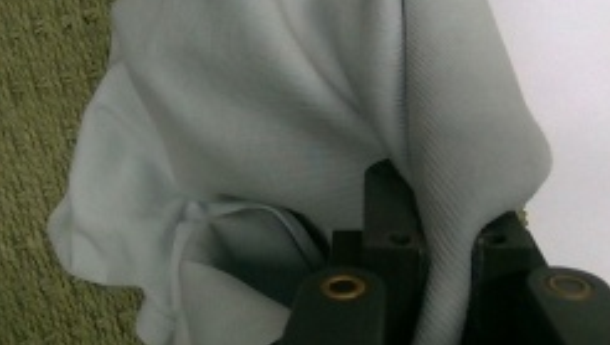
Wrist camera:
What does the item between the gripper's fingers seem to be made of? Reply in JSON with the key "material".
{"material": "fabric"}
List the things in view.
A grey cloth, black gripper fingers, a green textured surface and a plain white area.
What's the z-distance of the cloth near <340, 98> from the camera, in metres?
0.117
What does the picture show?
A black two-fingered gripper is holding a piece of grey cloth above a green textured surface, with a plain white area on the right.
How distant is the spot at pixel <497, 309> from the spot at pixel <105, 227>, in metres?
0.169
